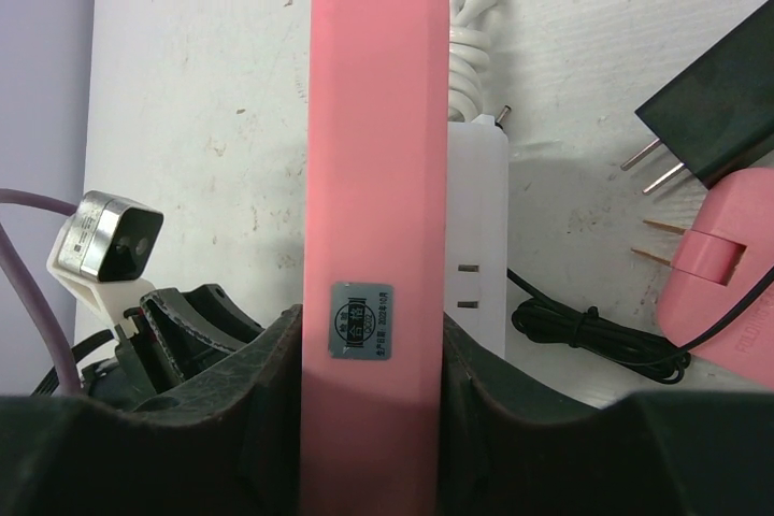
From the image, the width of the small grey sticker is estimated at 0.012 m.
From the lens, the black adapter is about 0.141 m away.
